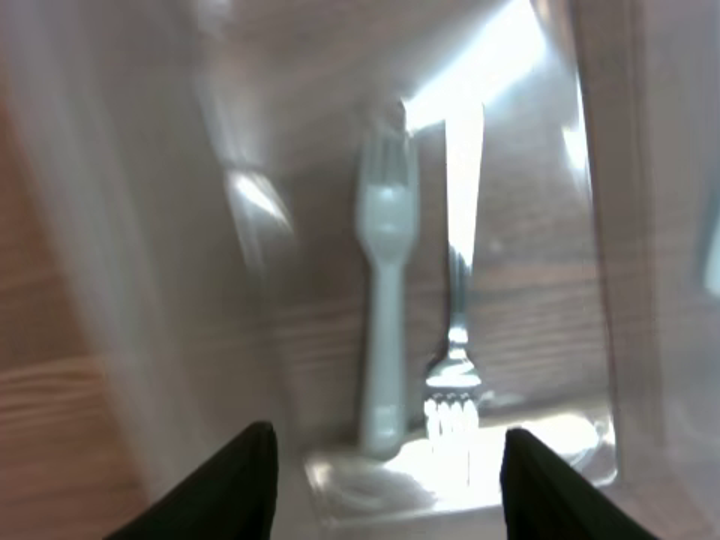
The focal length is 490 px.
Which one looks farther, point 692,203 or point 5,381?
point 5,381

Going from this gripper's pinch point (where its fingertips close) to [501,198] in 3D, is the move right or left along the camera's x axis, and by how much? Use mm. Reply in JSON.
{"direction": "right", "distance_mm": 61}

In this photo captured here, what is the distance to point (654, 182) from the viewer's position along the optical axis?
8.44 inches

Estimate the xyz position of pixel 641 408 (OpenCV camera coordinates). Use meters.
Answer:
(0.145, 0.071, 0.240)

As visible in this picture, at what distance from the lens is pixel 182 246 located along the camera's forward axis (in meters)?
0.239

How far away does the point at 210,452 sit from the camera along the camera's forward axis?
0.264 metres

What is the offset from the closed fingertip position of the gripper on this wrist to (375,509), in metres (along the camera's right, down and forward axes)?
(0.004, 0.097, 0.170)

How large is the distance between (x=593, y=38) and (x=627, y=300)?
0.398ft

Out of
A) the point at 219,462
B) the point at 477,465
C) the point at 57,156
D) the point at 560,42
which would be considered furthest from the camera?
the point at 477,465

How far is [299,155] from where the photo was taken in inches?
8.87

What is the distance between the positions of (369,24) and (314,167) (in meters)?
0.066

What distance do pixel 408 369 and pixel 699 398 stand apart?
5.89 inches

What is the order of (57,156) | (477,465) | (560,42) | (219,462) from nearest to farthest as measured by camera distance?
1. (219,462)
2. (560,42)
3. (57,156)
4. (477,465)

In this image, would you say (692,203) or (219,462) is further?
(692,203)

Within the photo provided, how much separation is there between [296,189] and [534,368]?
14.6 cm

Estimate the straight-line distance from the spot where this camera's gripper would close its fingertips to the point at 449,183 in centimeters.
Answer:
15.2

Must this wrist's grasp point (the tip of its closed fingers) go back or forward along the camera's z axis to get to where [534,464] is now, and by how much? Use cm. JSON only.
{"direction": "back", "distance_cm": 2.1}

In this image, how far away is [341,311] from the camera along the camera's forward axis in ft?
0.789

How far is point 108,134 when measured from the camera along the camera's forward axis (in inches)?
9.06

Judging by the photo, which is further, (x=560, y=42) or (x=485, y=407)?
(x=485, y=407)

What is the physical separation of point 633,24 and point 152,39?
0.209m

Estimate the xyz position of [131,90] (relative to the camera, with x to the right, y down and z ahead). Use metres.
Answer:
(-0.102, -0.081, 0.225)

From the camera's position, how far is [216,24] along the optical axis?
0.215 m

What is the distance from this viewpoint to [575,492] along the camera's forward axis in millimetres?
65

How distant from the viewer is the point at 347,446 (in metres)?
0.257

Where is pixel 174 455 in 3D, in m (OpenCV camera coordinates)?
(-0.099, 0.099, 0.266)

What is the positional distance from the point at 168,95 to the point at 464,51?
0.436ft
